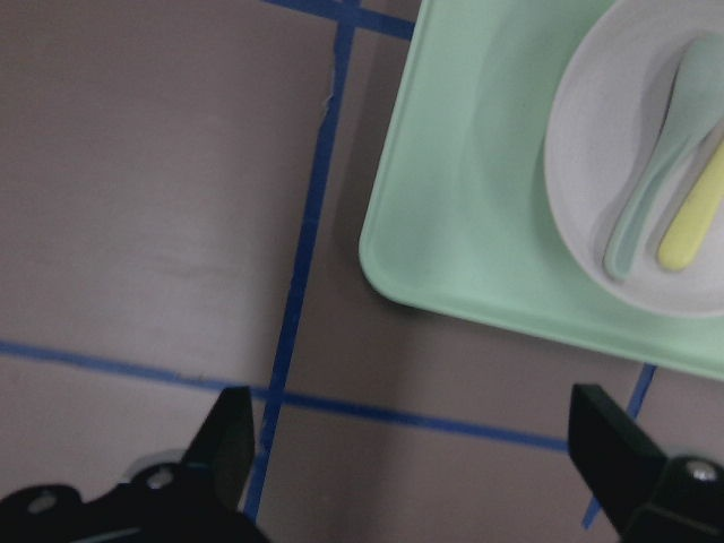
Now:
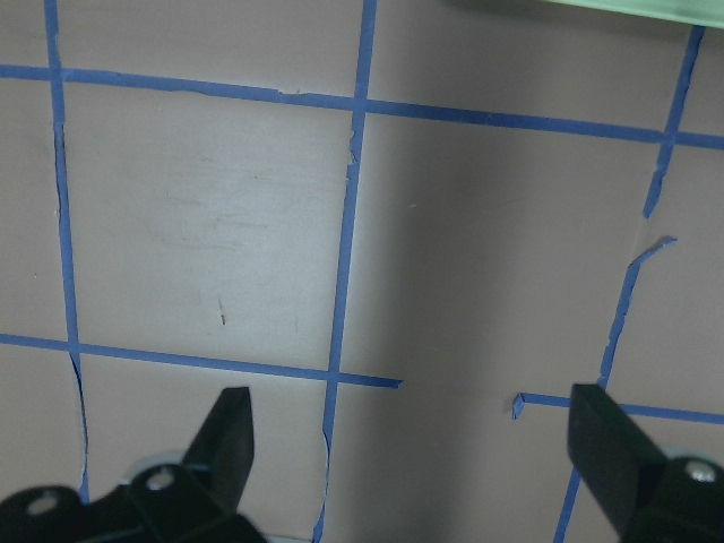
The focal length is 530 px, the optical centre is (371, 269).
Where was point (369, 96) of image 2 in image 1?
[287, 388]
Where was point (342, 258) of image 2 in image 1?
out of view
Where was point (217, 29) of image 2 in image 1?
[103, 301]
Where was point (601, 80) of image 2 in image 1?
[548, 397]
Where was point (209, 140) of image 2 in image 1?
[80, 420]
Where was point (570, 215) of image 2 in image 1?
[503, 525]
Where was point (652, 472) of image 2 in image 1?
on the gripper
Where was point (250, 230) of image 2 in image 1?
hidden
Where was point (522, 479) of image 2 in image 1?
out of view
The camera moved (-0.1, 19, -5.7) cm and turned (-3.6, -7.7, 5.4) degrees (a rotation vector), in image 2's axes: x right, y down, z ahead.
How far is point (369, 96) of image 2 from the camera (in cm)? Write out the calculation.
Match in image 1: (287, 388)
Lens distortion: small
With the camera's turn undone = (287, 388) rotated by (3.6, 7.7, -5.4) degrees = (369, 356)
Shift in y = 356 - 96 = 260 px
Pixels from centre = 356 - 269 = 87 px
Depth = (focal length * move down - pixels from centre * move ahead) / shift = (530 * 19 - 87 * (-5.7)) / 260 = (10070 - (-495.9)) / 260 = 10565.9 / 260 = 40.6 cm
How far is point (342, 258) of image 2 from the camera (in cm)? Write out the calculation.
Match in image 1: out of view, so can't triangulate
Depth by eye ≈ 44.3 cm
